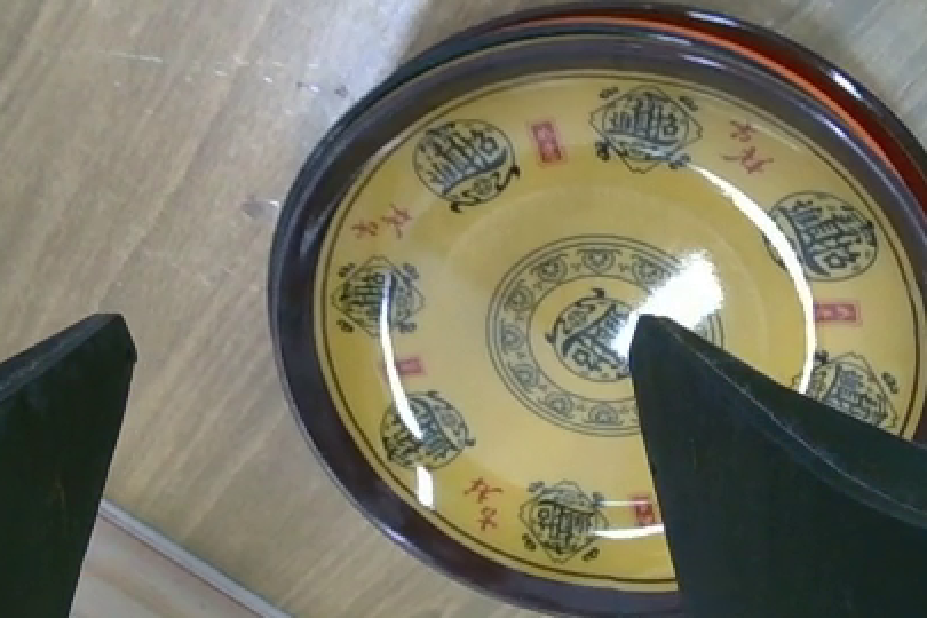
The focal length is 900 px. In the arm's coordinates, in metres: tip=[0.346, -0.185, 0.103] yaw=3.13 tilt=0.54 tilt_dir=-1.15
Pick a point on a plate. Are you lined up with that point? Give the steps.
Plate: at (550, 186)
Spot straight below the gripper: (457, 200)
Offset right in the image ≈ 0.021 m
Offset up in the image ≈ 0.004 m
Image right, in the arm's axes = (cos(yaw), sin(yaw)) = (cos(3.13), sin(3.13)) = (-1.000, 0.012)
Image up, in the arm's axes = (-sin(yaw), cos(yaw)) = (-0.012, -1.000)
Move = offset right × image right + offset up × image up = 0.021 × (-1.000, 0.012) + 0.004 × (-0.012, -1.000) = (-0.021, -0.004) m
New position = tip + move = (0.346, -0.185) + (-0.021, -0.004) = (0.325, -0.189) m
Distance to move = √((-0.021)² + (-0.004)²) = 0.021 m
Lined up (within 0.02 m)? 0.021 ≥ 0.02, so no
